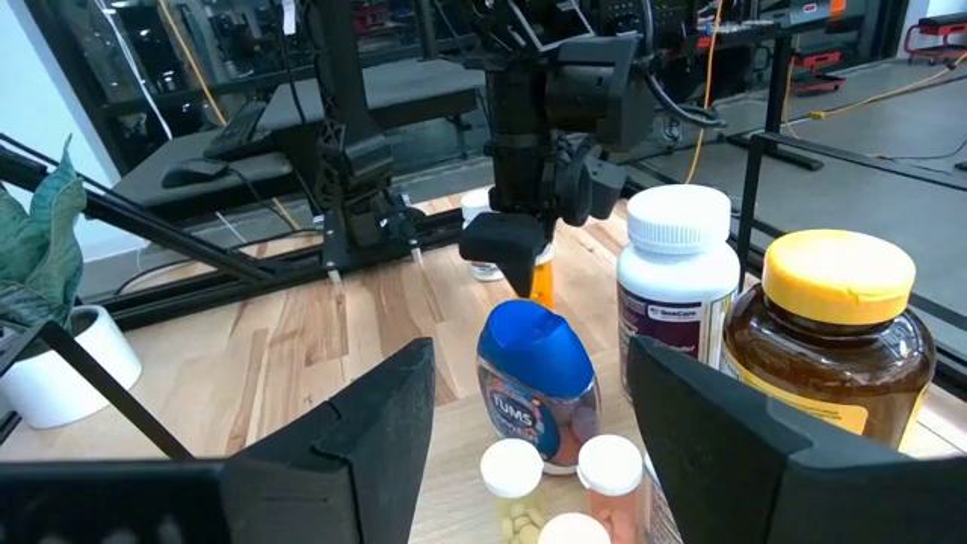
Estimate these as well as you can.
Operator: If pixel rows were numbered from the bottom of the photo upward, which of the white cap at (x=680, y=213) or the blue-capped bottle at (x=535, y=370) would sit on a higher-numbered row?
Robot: the white cap
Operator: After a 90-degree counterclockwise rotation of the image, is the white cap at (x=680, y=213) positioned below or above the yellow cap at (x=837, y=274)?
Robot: below
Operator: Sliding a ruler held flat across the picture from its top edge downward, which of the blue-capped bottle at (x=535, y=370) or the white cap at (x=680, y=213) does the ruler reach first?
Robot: the white cap
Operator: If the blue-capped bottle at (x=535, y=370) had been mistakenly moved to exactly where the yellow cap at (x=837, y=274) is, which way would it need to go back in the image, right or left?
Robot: left
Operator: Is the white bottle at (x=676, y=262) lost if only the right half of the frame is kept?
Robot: no
